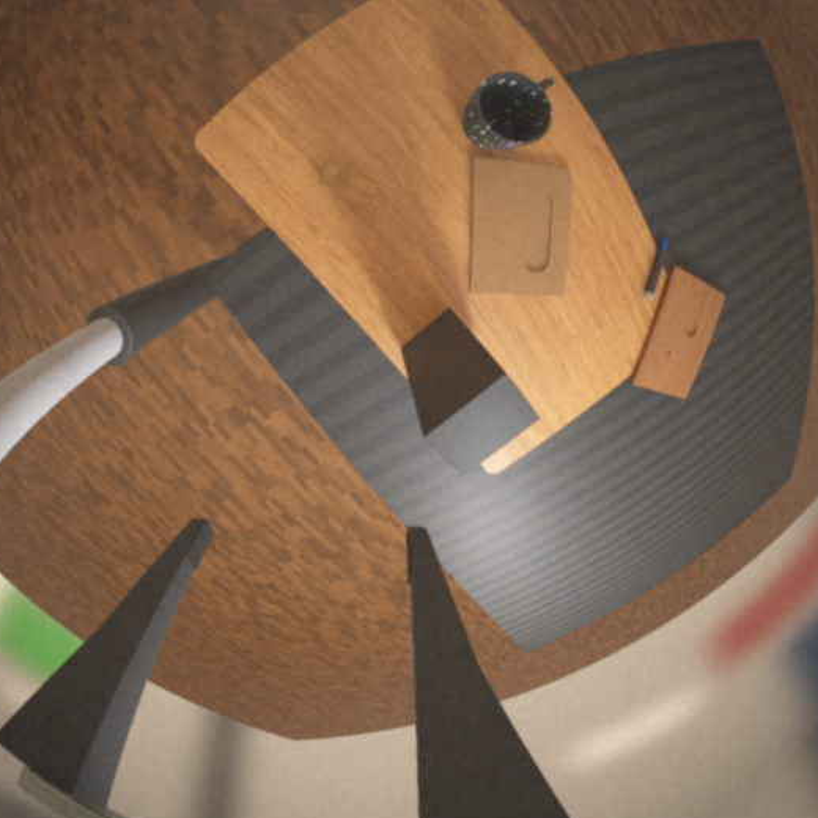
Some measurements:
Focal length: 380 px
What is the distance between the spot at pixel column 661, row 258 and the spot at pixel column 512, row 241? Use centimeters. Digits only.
24.3
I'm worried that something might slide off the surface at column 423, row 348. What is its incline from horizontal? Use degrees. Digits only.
90
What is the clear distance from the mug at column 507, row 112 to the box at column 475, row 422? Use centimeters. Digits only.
19.8
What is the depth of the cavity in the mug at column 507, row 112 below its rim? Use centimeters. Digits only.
8.7
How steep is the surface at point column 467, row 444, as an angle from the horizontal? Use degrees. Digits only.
0
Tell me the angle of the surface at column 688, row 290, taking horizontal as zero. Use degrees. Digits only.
0
